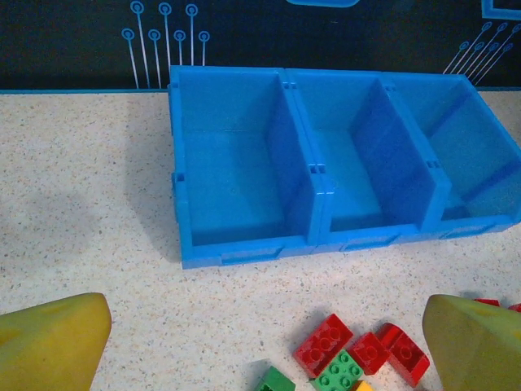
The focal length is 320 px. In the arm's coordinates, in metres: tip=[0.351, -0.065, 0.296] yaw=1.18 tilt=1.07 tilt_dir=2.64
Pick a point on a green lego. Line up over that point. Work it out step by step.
Green lego: at (343, 372)
Where the gripper would land: (212, 377)
Gap right in the image ≈ 0.135 m
Gap up in the image ≈ 0.006 m
Image right, in the arm's axes = (cos(yaw), sin(yaw)) = (cos(1.18), sin(1.18)) = (0.381, 0.925)
Image up, in the arm's axes = (-sin(yaw), cos(yaw)) = (-0.925, 0.381)
Move = gap right × image right + gap up × image up = 0.135 × (0.381, 0.925) + 0.006 × (-0.925, 0.381) = (0.046, 0.127) m
New position = tip + move = (0.351, -0.065) + (0.046, 0.127) = (0.397, 0.062) m
Distance to move = √(0.046² + 0.127²) = 0.135 m
Lined up already (within 0.02 m)? 0.135 ≥ 0.02, so no
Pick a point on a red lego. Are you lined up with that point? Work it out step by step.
Red lego: at (324, 344)
Where the gripper would land: (212, 377)
Gap right in the image ≈ 0.118 m
Gap up in the image ≈ 0.034 m
Image right, in the arm's axes = (cos(yaw), sin(yaw)) = (cos(1.18), sin(1.18)) = (0.381, 0.925)
Image up, in the arm's axes = (-sin(yaw), cos(yaw)) = (-0.925, 0.381)
Move = gap right × image right + gap up × image up = 0.118 × (0.381, 0.925) + 0.034 × (-0.925, 0.381) = (0.014, 0.122) m
New position = tip + move = (0.351, -0.065) + (0.014, 0.122) = (0.365, 0.057) m
Distance to move = √(0.014² + 0.122²) = 0.123 m
Lined up (within 0.02 m)? 0.123 ≥ 0.02, so no
